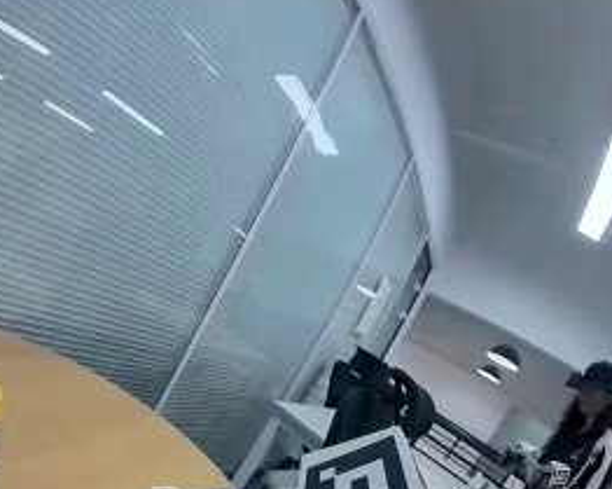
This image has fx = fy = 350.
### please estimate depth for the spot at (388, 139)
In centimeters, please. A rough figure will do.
214 cm

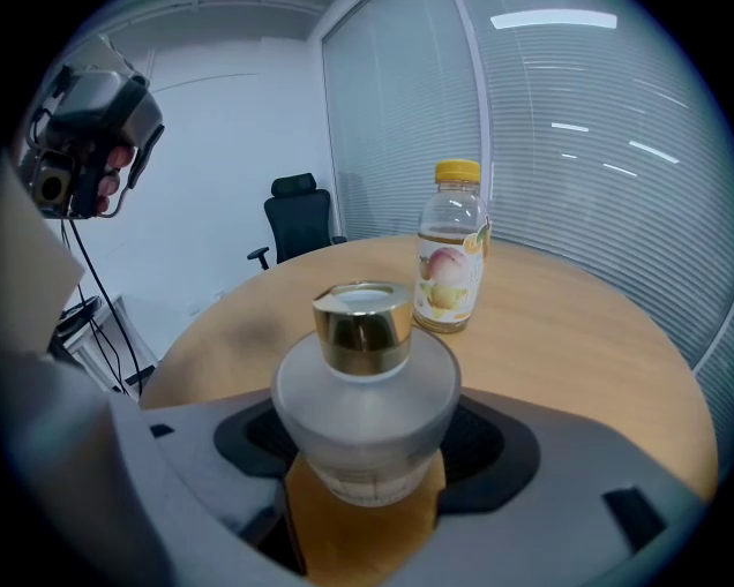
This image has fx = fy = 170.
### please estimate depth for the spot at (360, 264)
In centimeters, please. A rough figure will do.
41 cm

